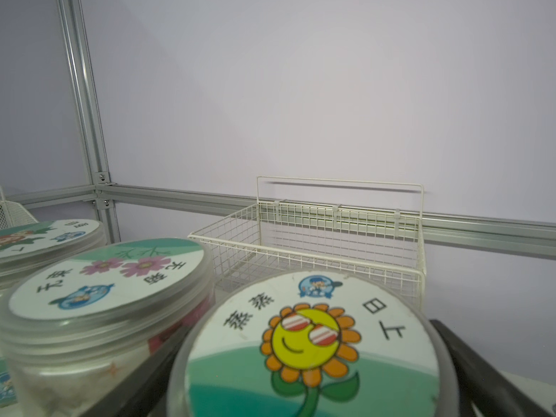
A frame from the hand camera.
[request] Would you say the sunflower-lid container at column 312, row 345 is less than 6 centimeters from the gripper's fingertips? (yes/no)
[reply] Yes.
